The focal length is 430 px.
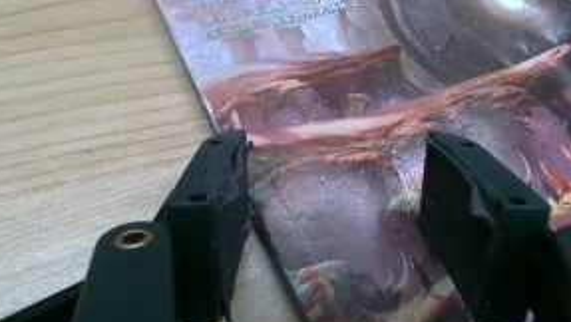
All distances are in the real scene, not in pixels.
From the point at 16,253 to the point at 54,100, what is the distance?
4.8 cm

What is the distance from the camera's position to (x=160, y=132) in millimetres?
125

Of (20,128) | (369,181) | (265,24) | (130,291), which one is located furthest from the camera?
(265,24)

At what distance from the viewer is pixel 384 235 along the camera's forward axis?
9.5 centimetres

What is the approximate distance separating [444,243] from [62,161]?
0.10 meters

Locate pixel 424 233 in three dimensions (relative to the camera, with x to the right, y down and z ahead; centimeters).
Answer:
(3.0, 1.6, 9.3)

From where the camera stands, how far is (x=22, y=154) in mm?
117

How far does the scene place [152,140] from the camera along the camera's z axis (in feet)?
0.41

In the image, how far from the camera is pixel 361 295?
9.8cm

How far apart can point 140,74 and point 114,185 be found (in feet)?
0.14

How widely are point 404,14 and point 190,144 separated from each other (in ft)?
0.30

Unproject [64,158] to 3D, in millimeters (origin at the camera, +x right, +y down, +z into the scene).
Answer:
(-60, -1, 118)

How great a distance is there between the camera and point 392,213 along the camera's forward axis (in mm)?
96

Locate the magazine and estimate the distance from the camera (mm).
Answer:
(428, 52), 145 mm

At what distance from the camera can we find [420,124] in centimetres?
11.5

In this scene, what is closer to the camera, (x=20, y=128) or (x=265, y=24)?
(x=20, y=128)

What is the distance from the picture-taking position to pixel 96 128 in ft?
0.41

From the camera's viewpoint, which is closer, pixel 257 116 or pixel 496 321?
pixel 496 321
